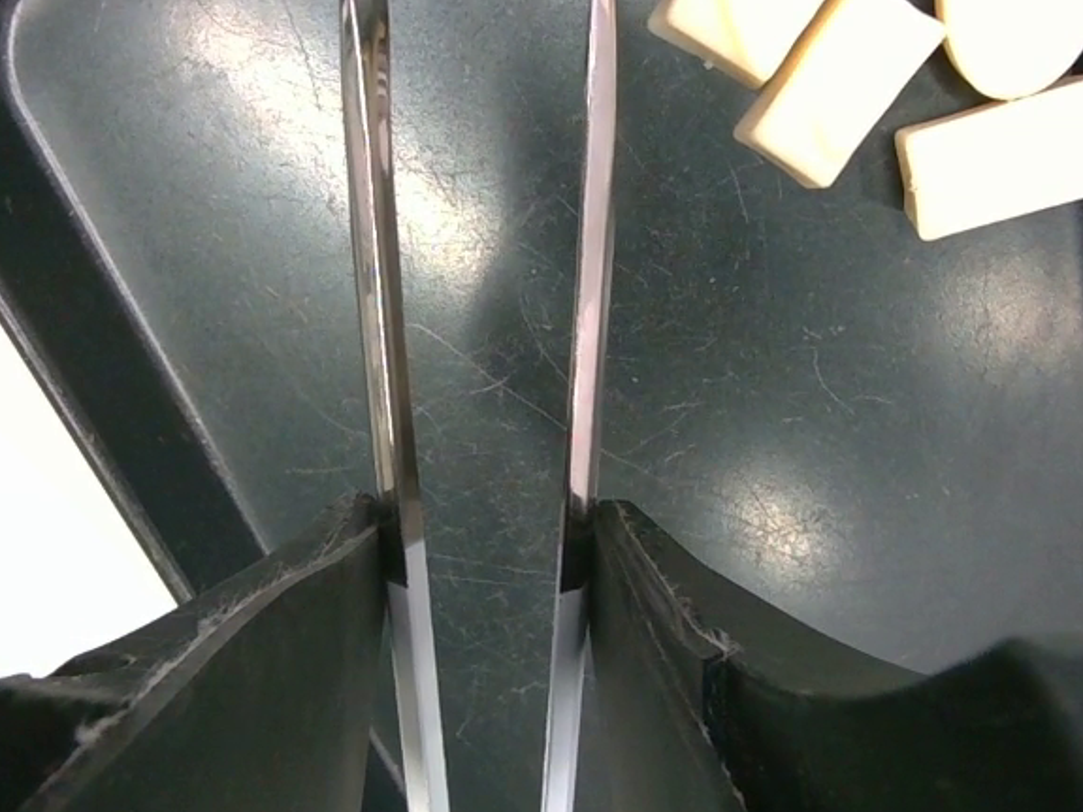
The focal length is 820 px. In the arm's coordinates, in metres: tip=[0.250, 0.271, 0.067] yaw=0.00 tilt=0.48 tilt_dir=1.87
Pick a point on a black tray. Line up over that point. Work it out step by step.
Black tray: pixel (931, 428)
Where the gripper would land: (524, 397)
Gap right in the image ≈ 0.096 m
Gap up in the image ≈ -0.002 m
Image right, in the arm's axes = (cos(yaw), sin(yaw)) = (cos(0.00), sin(0.00)) = (1.000, 0.000)
Image up, in the arm's axes = (-sin(yaw), cos(yaw)) = (0.000, 1.000)
Move = gap right · image right + gap up · image up = 0.096 · (1.000, 0.000) + (-0.002) · (0.000, 1.000) = (0.096, -0.002) m
Target = tip + move = (0.250, 0.271) + (0.096, -0.002) = (0.346, 0.269) m
Distance to move = √(0.096² + (-0.002)²) = 0.096 m
Lined up already (within 0.02 m)? 0.096 ≥ 0.02, so no
